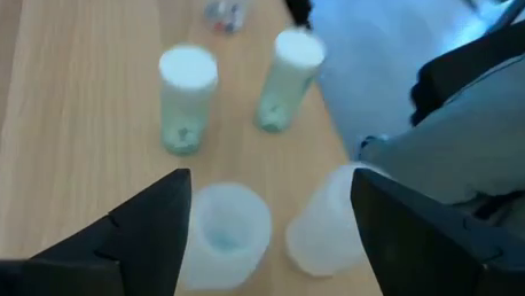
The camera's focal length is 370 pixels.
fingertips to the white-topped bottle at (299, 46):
10.4 cm
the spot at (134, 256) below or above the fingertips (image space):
Below
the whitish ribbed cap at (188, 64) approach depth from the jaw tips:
7.3 cm
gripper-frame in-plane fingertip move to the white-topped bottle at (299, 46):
Right by 2.2 cm; up by 2.8 cm
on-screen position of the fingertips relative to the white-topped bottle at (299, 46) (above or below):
Below
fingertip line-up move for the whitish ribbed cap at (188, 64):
Left by 3.2 cm; up by 2.3 cm
